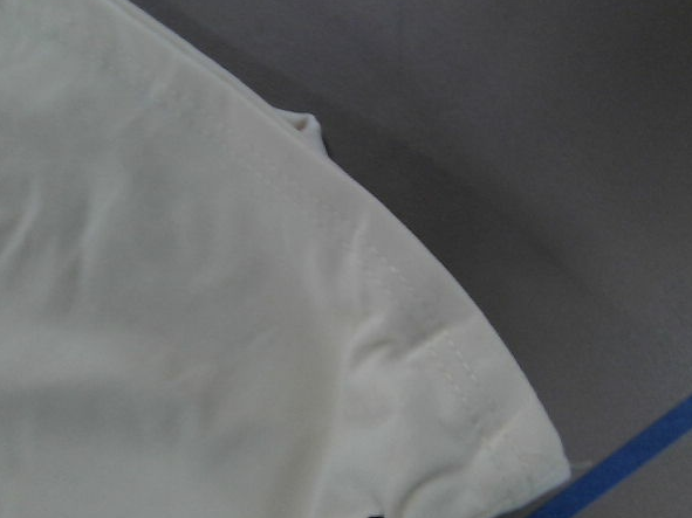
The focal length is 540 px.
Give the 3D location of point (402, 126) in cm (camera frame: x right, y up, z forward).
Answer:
(1.8, 4.3, 17.6)

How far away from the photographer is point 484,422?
0.460ft

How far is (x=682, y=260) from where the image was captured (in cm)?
17.5

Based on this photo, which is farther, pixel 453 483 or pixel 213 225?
pixel 213 225

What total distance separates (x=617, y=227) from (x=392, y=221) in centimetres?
7.7

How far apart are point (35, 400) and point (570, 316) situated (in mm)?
181

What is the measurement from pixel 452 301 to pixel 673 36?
0.11 m

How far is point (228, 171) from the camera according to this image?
175 mm

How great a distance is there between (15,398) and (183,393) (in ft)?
0.19

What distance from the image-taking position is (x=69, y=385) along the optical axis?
0.18 m

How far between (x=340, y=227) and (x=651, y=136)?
0.10 m

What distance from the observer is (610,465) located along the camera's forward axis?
0.18 metres

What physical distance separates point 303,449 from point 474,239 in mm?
87

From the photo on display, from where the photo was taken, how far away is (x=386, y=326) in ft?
0.50

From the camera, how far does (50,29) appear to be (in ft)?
0.58

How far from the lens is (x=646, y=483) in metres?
0.18

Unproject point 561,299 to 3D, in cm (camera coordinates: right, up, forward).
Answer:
(7.2, -1.4, 17.9)

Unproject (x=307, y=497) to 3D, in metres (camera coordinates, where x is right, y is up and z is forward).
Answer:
(-0.012, -0.073, 0.165)

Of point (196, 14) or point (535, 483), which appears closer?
point (535, 483)

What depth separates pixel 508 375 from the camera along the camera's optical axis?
0.467 ft

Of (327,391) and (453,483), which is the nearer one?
(453,483)
